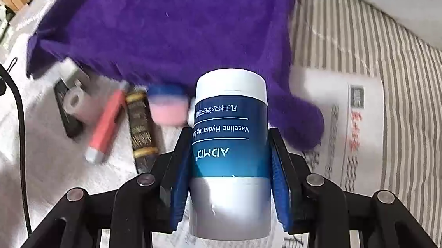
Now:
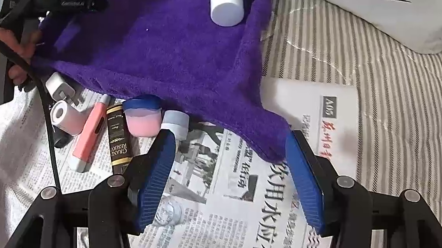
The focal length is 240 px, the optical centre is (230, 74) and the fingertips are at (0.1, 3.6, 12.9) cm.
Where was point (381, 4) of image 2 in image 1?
out of view
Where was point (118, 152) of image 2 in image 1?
[140, 142]
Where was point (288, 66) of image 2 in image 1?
[314, 56]
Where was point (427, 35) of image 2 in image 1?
out of view
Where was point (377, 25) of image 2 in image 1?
[397, 18]
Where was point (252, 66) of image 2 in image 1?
[283, 54]
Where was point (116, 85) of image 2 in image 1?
[137, 71]
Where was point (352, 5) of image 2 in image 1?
out of view
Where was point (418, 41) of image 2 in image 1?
[435, 36]
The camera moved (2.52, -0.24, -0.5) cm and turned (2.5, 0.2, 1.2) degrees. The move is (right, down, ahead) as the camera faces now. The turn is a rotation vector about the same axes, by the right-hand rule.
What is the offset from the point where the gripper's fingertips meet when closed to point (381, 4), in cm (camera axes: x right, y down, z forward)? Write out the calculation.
Same point in image 1: out of view, so can't triangulate
Depth ≈ 21.2 cm
Right of the camera ≈ 16.1 cm
Down from the camera ≈ -7.4 cm
From the fingertips = (right, down, depth) − fingertips = (16.1, -7.4, 21.2) − (0.1, 3.6, 12.9) = (16.0, -11.0, 8.3) cm
Would closing now pinch that exact spot? no
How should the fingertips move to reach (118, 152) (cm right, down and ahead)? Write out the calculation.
Same point in image 1: (140, 142)
Lens distortion: too large to triangulate
Depth ≈ 19.0 cm
Right of the camera ≈ -10.1 cm
Down from the camera ≈ 7.0 cm
From the fingertips = (right, down, depth) − fingertips = (-10.1, 7.0, 19.0) − (0.1, 3.6, 12.9) = (-10.2, 3.4, 6.1) cm
Would closing now pinch that exact spot? no
